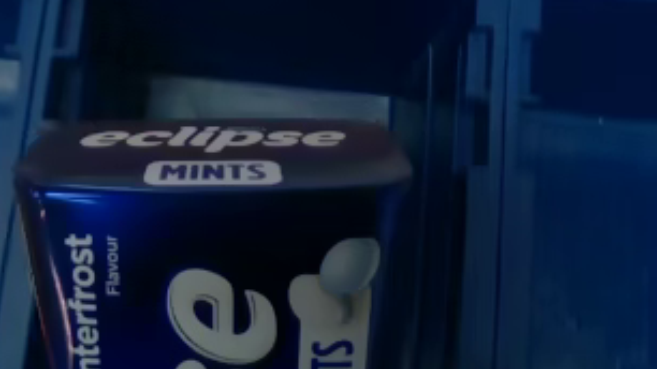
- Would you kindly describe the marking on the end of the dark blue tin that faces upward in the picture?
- It has the word "eclipse" in pale letters above a pale label reading "MINTS".
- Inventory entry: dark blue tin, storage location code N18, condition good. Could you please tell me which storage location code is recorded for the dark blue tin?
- The recorded storage location code is N18.
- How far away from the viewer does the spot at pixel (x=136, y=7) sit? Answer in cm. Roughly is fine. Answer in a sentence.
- The camera sees the spot at pixel (x=136, y=7) at a depth of 18 centimetres.
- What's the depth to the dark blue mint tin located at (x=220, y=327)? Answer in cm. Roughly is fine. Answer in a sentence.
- From the lens, the dark blue mint tin located at (x=220, y=327) is about 6 centimetres away.
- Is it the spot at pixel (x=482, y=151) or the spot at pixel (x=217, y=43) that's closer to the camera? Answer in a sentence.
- Between the spot at pixel (x=482, y=151) and the spot at pixel (x=217, y=43), the one closer to the camera is the spot at pixel (x=482, y=151).
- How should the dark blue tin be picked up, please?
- Grip its sides gently, without denting it
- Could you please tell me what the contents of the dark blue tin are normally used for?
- Freshening the breath
